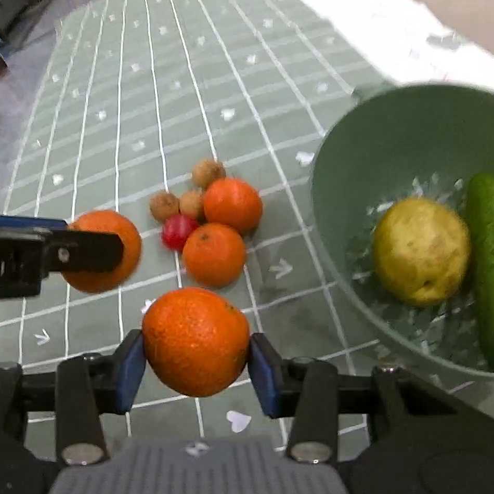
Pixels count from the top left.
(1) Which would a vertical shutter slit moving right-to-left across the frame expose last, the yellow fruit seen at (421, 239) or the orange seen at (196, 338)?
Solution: The orange.
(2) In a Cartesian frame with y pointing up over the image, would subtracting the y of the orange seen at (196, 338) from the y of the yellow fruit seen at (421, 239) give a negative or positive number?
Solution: Positive.
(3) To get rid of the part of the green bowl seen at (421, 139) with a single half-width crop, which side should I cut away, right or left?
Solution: Right.
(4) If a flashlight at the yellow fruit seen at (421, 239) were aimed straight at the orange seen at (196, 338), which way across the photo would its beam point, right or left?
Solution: Left.
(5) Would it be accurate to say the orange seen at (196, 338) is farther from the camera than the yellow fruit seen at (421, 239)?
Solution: No.
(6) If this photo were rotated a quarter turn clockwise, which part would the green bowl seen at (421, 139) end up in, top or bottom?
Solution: Bottom.
